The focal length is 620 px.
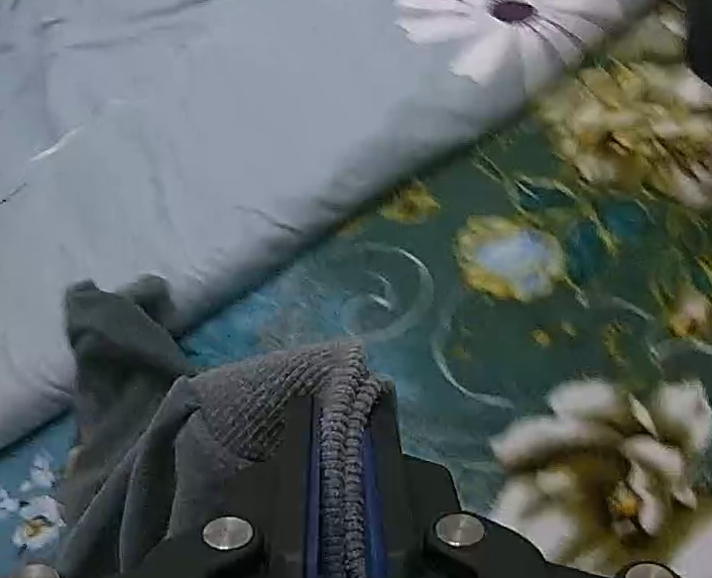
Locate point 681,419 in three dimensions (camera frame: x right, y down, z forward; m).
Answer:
(0.202, 0.083, 0.343)

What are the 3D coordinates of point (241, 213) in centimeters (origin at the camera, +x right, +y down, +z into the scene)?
(-9.5, -6.2, 50.6)

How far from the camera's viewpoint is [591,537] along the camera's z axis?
326 mm

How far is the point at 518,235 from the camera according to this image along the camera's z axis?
18.00 inches

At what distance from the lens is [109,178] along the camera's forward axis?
23.70 inches

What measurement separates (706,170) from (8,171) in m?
0.78

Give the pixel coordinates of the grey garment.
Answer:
(172, 427)

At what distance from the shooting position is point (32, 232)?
23.56 inches

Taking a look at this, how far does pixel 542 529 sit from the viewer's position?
0.34m

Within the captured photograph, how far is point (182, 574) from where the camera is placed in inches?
2.81

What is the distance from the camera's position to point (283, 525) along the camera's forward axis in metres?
0.08

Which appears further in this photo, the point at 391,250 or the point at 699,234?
the point at 391,250

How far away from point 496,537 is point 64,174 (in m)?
0.68

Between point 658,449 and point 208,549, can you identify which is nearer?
point 208,549

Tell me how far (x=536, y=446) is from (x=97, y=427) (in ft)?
1.04

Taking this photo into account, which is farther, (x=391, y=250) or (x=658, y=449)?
(x=391, y=250)

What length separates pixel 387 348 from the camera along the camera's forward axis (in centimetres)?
44.3

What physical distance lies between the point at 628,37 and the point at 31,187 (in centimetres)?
67.4
